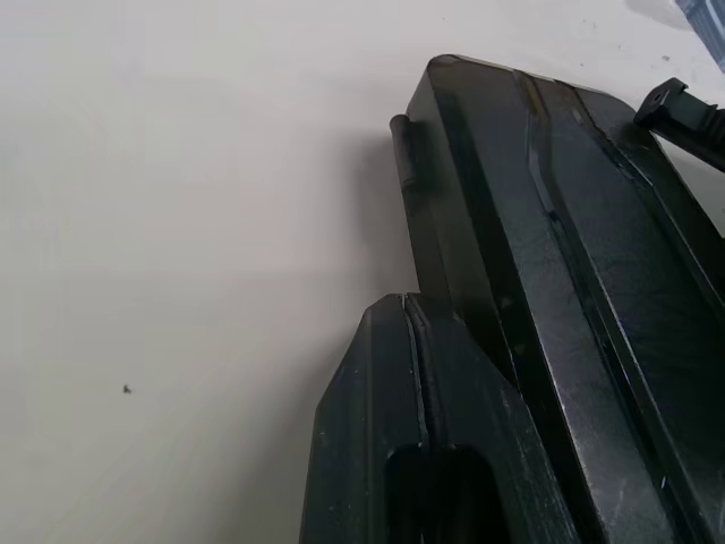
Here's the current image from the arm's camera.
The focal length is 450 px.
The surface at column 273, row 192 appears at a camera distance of 11.4 cm.
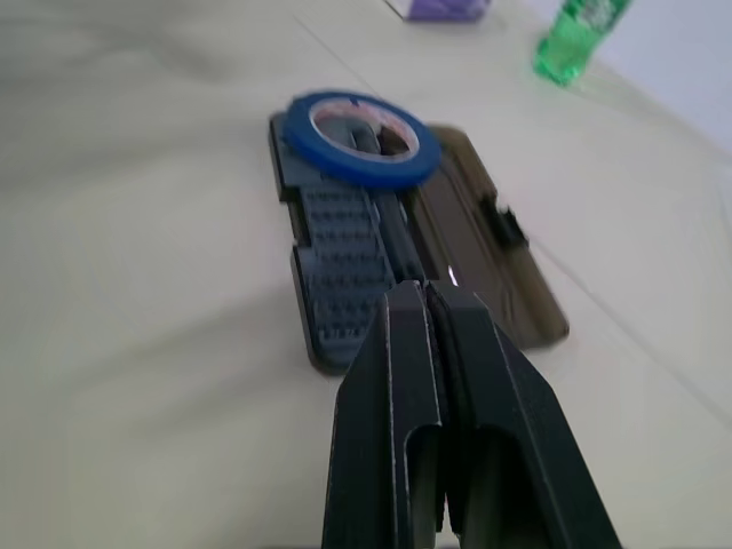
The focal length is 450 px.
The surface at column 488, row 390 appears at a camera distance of 6.2 cm.
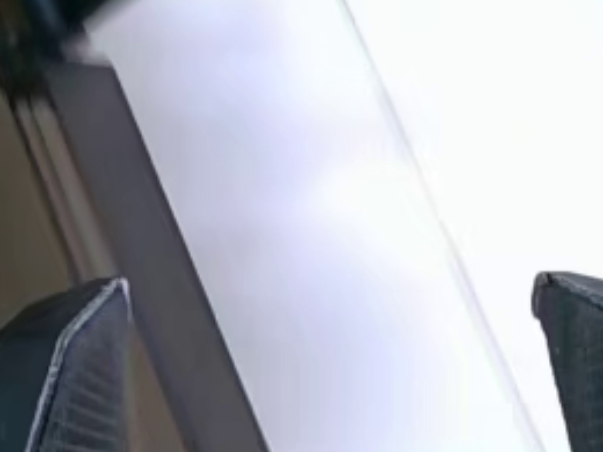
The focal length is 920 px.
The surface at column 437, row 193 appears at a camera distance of 32.9 cm.
